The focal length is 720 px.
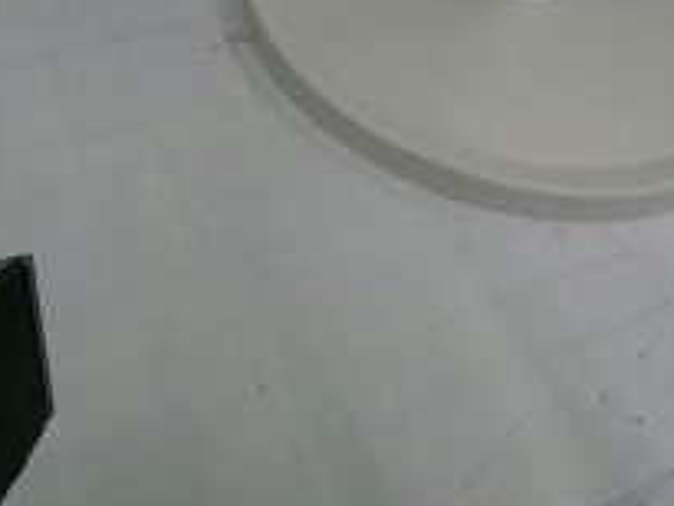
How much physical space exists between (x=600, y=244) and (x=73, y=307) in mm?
153

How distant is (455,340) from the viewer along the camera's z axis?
193mm

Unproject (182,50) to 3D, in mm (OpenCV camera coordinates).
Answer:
(-53, -69, 242)

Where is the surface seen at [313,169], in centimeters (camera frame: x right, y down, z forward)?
(-0.7, -2.6, 22.0)

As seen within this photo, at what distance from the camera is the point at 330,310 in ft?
0.63

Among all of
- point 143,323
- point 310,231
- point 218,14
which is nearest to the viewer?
point 143,323

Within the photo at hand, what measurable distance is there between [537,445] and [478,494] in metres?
0.02

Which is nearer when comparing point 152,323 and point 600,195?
point 152,323

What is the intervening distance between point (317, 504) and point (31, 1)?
19.7cm

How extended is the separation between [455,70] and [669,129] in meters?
0.07

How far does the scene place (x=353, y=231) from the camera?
0.21 meters

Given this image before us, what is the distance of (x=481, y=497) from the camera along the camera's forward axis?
0.560ft

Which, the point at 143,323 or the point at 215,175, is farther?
the point at 215,175

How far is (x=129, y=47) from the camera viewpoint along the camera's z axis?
239mm

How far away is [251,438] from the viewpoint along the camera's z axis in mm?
170

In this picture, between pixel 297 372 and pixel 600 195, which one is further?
pixel 600 195

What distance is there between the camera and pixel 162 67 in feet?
0.77

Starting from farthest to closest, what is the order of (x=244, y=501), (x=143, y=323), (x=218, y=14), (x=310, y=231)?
1. (x=218, y=14)
2. (x=310, y=231)
3. (x=143, y=323)
4. (x=244, y=501)

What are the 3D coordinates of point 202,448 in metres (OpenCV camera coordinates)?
(-0.032, 0.046, 0.167)

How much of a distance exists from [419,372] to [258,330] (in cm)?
4.3

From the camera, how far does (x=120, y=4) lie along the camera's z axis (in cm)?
25.1

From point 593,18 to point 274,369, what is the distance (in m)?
0.17

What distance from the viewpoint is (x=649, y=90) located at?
0.24 m
